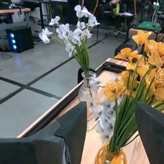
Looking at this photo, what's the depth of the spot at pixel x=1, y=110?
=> 1.75 m.
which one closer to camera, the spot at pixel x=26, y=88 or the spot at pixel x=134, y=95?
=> The spot at pixel x=134, y=95.
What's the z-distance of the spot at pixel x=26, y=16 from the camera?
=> 3.60 m.
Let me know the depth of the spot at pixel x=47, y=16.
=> 4.76 m.
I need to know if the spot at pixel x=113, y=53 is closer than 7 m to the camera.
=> Yes.
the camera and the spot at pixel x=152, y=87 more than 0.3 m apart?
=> No.
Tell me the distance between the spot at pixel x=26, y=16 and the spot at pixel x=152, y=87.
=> 4.01 m.
